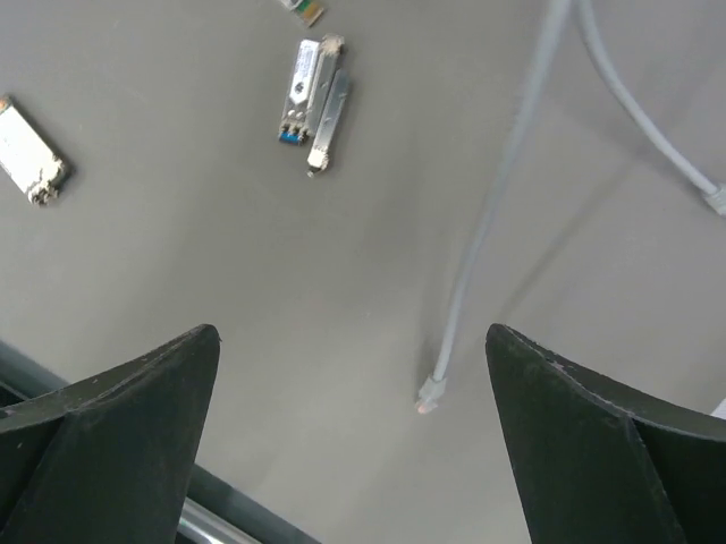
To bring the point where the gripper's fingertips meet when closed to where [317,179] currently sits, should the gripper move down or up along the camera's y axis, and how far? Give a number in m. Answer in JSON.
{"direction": "up", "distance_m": 0.079}

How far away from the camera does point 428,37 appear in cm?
26.1

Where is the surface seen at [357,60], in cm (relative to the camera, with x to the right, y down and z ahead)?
(-0.3, -12.7, 26.2)

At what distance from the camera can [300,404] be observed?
297mm

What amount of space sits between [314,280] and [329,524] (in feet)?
0.57

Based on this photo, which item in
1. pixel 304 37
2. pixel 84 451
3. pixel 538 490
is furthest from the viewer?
pixel 304 37

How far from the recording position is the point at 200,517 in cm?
30.2

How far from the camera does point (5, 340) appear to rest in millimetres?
288

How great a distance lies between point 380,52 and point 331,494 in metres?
0.29

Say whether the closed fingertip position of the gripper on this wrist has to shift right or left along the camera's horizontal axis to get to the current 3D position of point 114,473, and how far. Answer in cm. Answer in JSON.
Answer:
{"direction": "left", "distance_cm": 4.4}

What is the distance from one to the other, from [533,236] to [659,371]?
0.426ft

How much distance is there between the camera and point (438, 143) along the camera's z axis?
0.27 metres

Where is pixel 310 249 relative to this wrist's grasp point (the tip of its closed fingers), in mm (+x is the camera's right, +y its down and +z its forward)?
(-29, -36, 131)

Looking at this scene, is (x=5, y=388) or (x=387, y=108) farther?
(x=5, y=388)

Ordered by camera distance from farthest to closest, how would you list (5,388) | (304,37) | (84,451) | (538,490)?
1. (5,388)
2. (304,37)
3. (538,490)
4. (84,451)

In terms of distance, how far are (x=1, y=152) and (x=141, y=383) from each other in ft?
0.83

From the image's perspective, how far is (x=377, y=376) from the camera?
29.4 cm

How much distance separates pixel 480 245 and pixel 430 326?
0.06 metres

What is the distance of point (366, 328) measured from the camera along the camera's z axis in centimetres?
28.8

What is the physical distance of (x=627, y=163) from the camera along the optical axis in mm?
275

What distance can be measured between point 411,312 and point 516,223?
0.09m

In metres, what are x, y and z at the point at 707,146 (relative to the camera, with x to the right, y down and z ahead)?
(0.215, -0.081, 0.275)

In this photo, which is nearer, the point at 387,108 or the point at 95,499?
the point at 95,499

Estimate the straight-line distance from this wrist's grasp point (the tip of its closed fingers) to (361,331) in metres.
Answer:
0.14

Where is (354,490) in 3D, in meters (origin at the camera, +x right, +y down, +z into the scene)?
(-0.006, 0.149, 0.307)

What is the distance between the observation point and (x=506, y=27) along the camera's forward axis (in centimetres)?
26.0
